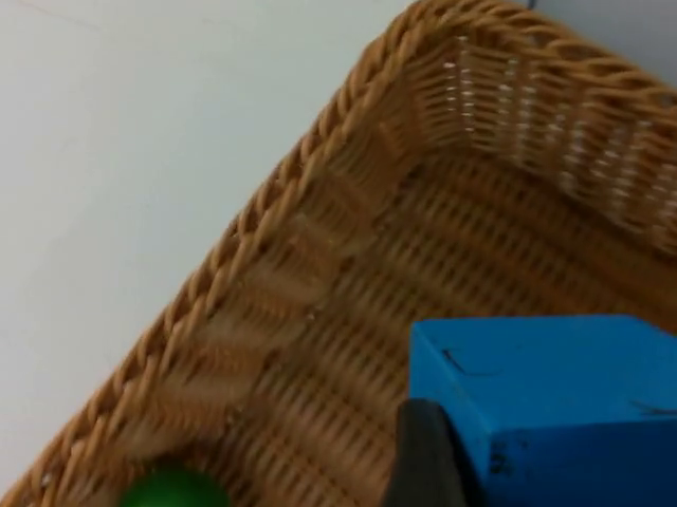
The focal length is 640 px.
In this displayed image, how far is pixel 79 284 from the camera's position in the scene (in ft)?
0.935

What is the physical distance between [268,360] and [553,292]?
11.9 cm

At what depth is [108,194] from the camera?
0.970ft

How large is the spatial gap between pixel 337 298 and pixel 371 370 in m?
0.032

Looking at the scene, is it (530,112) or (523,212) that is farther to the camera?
(523,212)

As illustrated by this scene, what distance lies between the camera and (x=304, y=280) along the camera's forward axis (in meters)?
0.252

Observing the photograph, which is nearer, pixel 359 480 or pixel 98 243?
pixel 359 480

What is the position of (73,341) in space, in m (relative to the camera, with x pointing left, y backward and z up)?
(0.113, -0.278, -0.030)

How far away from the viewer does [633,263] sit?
265 millimetres

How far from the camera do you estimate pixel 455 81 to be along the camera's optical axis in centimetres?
25.3

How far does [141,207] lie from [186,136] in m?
0.040

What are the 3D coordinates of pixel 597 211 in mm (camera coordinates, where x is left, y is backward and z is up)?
(-109, -272, 25)

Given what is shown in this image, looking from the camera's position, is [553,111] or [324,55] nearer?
[553,111]

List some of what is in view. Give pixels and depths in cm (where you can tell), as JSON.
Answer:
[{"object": "green ball", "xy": [169, 491], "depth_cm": 23.5}, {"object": "blue block", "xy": [561, 401]}]

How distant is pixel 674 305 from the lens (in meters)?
0.259

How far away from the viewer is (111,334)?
0.279 meters

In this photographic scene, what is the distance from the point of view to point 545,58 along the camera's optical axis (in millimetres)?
228

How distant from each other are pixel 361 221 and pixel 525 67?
84 mm
